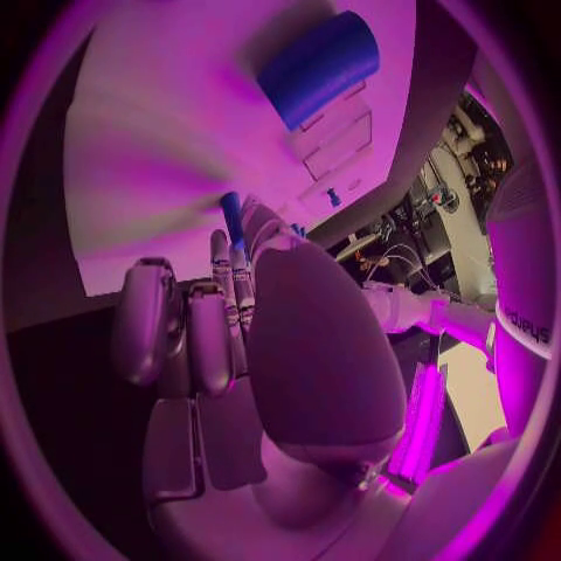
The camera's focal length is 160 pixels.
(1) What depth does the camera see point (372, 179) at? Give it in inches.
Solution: Depth: 9.3 inches.
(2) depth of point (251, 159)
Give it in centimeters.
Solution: 11.7 centimeters from the camera.
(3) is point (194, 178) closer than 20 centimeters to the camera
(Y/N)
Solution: Y
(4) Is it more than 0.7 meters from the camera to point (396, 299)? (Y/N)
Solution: N
